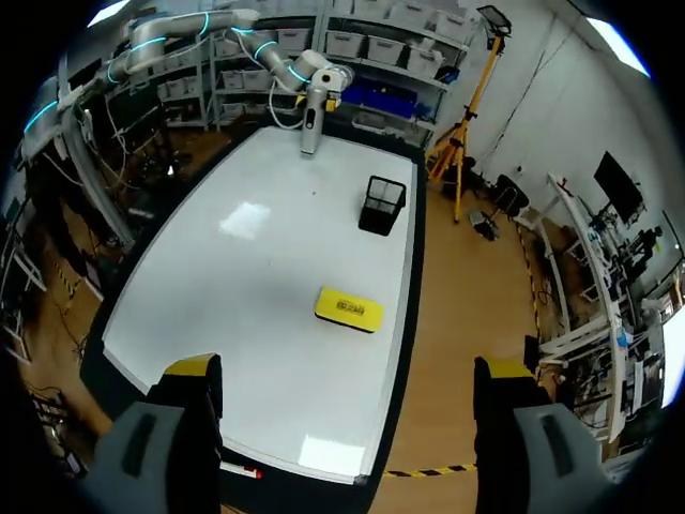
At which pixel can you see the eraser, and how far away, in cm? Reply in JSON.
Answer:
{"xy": [348, 310], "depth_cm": 36.6}

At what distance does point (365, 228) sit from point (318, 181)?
19.4 cm

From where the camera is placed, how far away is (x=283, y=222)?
1.551 ft

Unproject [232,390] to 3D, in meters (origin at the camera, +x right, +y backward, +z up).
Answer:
(-0.183, -0.282, -0.203)

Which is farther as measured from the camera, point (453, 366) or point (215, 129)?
point (215, 129)

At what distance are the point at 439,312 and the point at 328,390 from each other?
3.845 ft

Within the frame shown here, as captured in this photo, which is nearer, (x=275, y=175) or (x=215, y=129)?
(x=275, y=175)

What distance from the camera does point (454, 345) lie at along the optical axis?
3.934ft

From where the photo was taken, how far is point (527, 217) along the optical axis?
207.2 cm

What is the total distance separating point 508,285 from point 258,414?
1.93 metres

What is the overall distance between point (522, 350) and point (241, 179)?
76.55 inches

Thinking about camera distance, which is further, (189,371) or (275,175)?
(275,175)

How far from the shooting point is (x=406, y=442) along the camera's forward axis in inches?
33.96

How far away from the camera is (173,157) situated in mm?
1424

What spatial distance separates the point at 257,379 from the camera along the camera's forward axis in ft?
0.99

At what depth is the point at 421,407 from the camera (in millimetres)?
980

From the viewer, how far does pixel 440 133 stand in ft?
6.34

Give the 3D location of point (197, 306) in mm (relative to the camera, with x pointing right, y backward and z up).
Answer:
(-276, -341, -81)

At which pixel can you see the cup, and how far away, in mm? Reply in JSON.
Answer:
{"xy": [382, 203], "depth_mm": 422}
